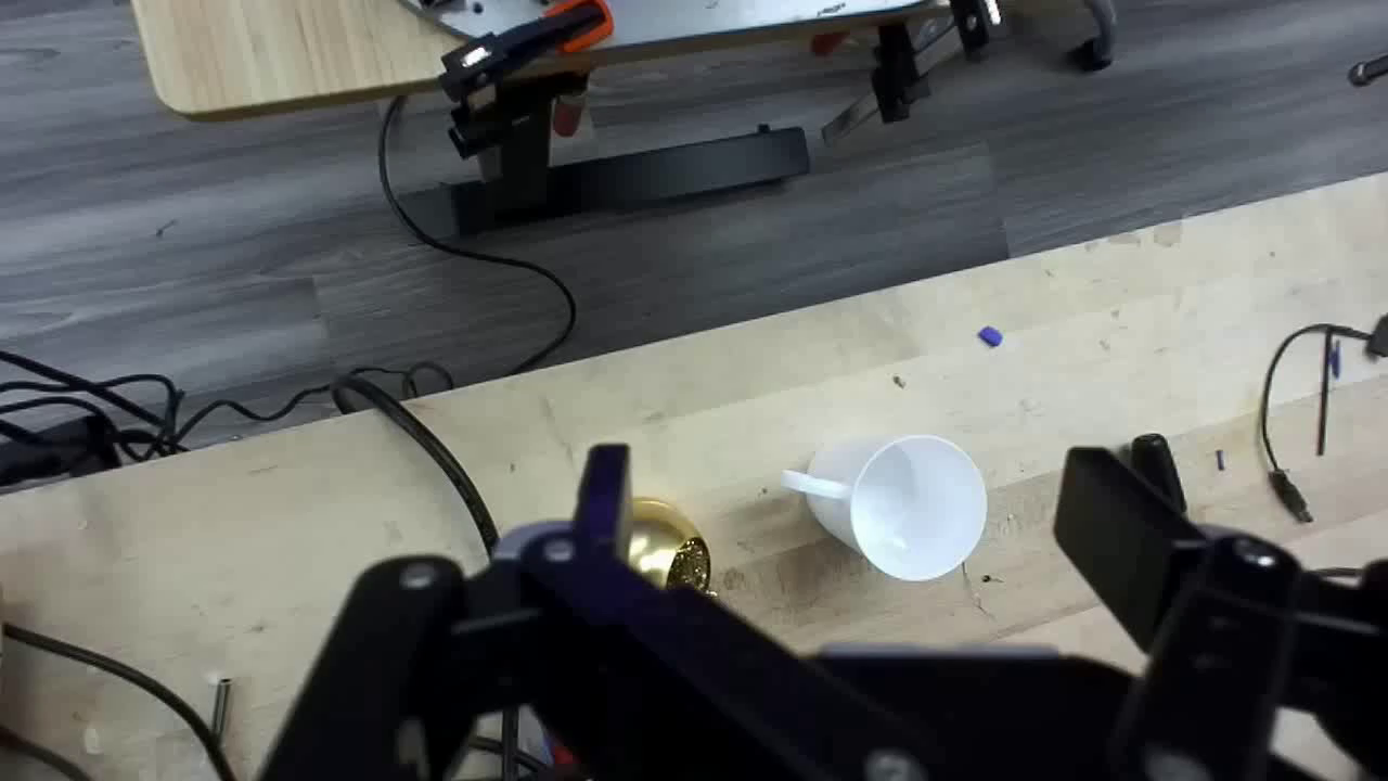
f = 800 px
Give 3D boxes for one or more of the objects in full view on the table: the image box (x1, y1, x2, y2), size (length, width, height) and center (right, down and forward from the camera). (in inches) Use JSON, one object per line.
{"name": "white mug", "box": [782, 435, 987, 580], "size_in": [3.2, 3.1, 3.2], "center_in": [3.9, 2.3, 17.1]}

